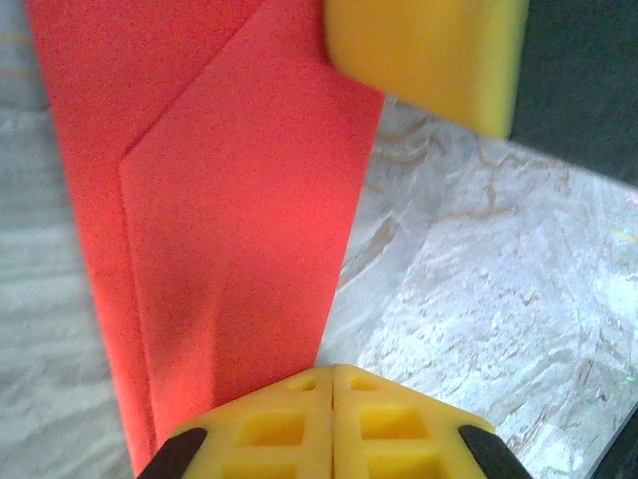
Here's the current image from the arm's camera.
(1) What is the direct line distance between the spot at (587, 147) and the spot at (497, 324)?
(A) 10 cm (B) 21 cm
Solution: (A) 10 cm
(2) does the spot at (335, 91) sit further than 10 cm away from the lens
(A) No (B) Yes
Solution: (A) No
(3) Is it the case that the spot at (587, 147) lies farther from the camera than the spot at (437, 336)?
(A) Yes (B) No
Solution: (B) No
